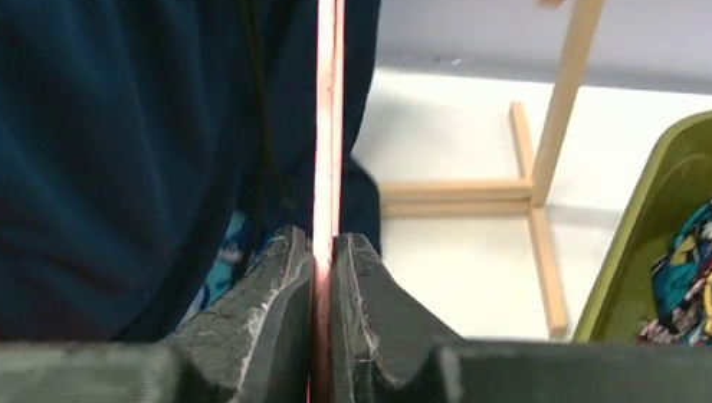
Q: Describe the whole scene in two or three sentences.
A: Two dark gripper fingers meet in the lower middle of the view, with a bright pinkish-white vertical strip running up between them. Dark blue fabric hangs on the left, and a pale wooden stand rests on a white surface behind. On the right is part of an olive-green container with colourful patterned fabric inside.
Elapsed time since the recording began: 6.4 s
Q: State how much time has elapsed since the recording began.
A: 6.4 seconds have elapsed since the recording began.
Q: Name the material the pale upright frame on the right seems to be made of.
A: Light, unfinished wood
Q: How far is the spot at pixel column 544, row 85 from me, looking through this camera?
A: 74.0 centimetres
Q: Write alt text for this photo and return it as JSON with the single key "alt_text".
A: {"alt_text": "Gripper's view of dark blue hanging fabric, a pale wooden stand and a green container holding patterned cloth"}
